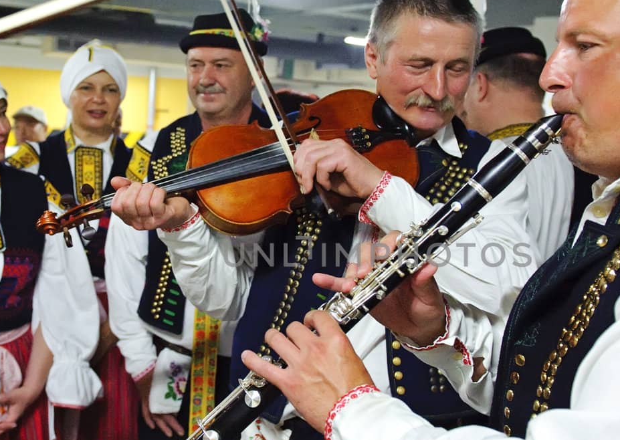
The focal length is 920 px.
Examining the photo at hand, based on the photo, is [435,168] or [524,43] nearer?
[435,168]

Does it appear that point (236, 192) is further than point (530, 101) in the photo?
No

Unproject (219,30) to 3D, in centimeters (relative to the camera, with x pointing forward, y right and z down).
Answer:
(304, -29, -62)

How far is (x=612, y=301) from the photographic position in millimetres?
1127

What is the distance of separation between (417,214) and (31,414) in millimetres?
1606

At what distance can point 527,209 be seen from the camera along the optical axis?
2235mm

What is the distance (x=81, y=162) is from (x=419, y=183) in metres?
2.16

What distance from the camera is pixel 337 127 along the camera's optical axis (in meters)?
2.21

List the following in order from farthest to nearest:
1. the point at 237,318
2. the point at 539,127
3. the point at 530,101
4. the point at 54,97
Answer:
the point at 54,97 → the point at 530,101 → the point at 237,318 → the point at 539,127

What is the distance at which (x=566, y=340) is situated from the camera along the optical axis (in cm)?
120

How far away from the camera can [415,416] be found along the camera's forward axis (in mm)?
1148

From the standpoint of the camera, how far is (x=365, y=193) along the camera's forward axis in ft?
6.18

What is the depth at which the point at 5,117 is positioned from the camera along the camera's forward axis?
3198 millimetres

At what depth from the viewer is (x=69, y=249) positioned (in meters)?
2.99

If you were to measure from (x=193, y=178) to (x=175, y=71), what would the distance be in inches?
699

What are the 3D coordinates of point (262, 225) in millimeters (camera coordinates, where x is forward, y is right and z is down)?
(2072, -105, 12)

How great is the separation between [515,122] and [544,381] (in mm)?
1947

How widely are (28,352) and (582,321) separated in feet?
6.94

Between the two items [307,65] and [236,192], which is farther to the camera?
[307,65]

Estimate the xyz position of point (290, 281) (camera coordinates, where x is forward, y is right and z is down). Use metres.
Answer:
(2.11, -0.04, 0.14)

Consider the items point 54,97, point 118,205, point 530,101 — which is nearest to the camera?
point 118,205

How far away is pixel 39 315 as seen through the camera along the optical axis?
2.90 m

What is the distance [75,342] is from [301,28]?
40.4ft
